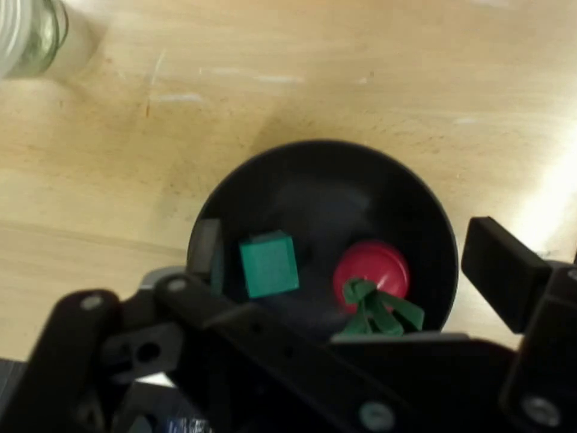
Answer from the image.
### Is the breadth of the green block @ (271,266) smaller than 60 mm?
Yes.

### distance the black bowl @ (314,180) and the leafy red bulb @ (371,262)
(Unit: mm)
Approximately 75 mm.

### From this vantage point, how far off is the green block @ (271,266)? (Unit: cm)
Approximately 31.6 cm.

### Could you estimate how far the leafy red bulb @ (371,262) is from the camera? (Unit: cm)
Approximately 29.6 cm.

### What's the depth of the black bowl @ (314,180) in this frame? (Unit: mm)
Approximately 326 mm.

